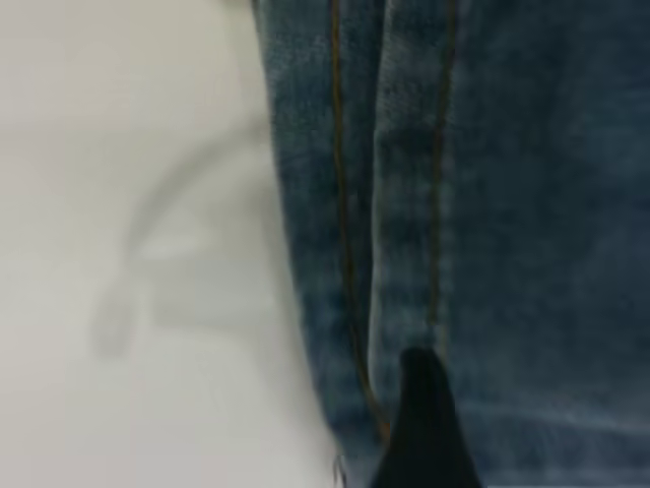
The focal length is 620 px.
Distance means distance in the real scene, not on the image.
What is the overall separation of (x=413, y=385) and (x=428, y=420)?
0.041 ft

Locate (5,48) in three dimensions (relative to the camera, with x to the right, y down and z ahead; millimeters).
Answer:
(-78, -49, 151)

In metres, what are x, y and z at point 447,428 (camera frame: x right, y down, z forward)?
(0.018, 0.027, 0.096)

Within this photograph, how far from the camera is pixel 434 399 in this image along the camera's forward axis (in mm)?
104

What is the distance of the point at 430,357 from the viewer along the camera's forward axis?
0.396 ft

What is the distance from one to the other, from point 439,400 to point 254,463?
0.091m

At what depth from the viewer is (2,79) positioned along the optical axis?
0.500 ft

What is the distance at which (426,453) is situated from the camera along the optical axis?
0.291ft

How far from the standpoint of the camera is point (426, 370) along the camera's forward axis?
0.116 meters

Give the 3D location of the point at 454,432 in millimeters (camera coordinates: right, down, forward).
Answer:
(18, 27, 93)

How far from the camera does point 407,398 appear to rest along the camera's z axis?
0.349ft

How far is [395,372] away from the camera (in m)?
0.166

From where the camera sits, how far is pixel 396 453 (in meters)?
0.091

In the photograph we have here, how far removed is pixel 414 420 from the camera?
0.099 meters
